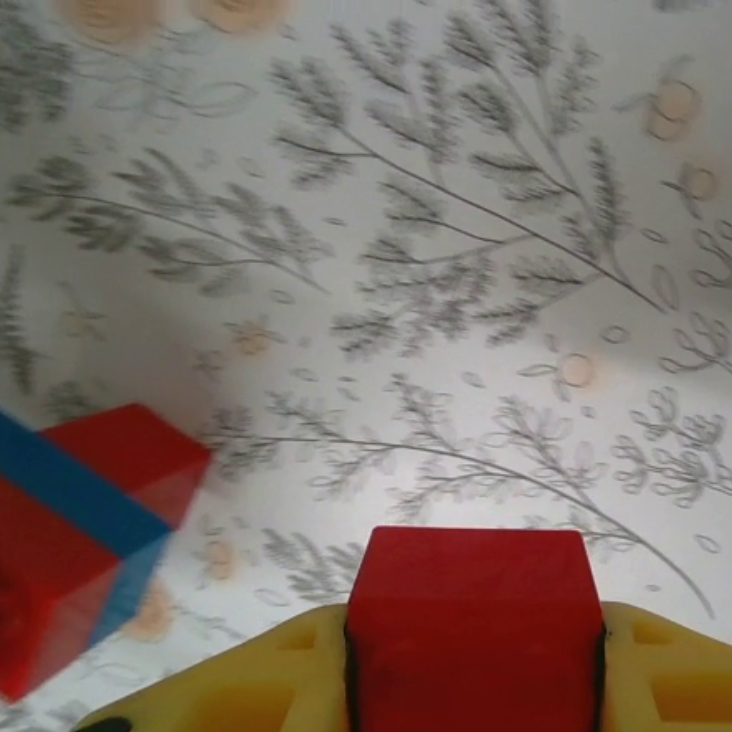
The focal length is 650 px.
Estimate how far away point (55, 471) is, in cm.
16.4
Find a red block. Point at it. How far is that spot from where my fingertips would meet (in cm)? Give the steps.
Where the fingertips would meet: pixel (472, 641), depth ≈ 9.3 cm
Red block: pixel (471, 623), depth ≈ 7.9 cm
Ahead = object depth − fingertip depth = 7.9 − 9.3 = -1.4 cm
Right of the fingertips ≈ 0.0 cm
Down from the fingertips ≈ -0.8 cm
Distance = √(ahead² + right² + down²) = √((-1.4)² + 0.0² + (-0.8)²) = 1.6 cm
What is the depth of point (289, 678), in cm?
7.0
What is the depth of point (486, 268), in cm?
17.2
